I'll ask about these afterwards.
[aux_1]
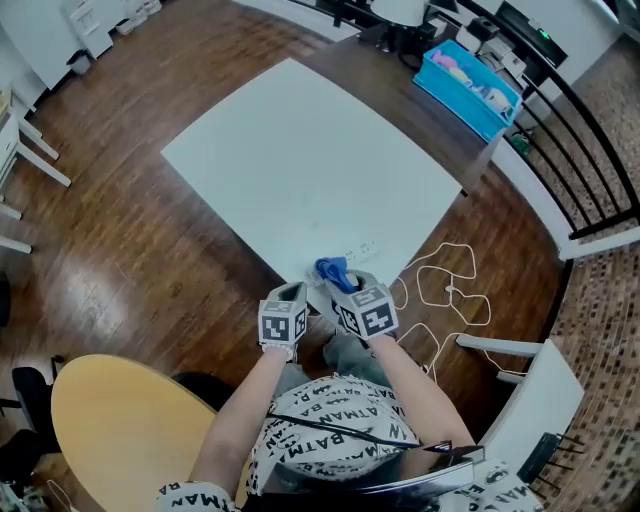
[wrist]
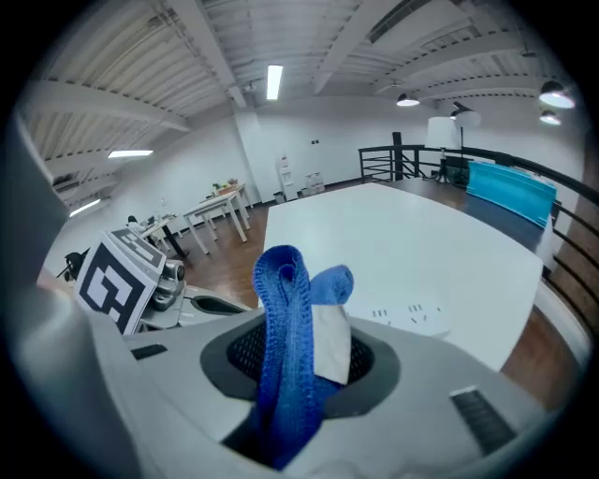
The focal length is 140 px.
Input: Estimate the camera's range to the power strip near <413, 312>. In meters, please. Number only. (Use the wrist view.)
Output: 0.14
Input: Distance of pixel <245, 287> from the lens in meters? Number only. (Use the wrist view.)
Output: 1.40
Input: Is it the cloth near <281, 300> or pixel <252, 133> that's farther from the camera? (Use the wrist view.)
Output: pixel <252, 133>
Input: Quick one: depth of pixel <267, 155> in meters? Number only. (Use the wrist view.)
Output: 3.35
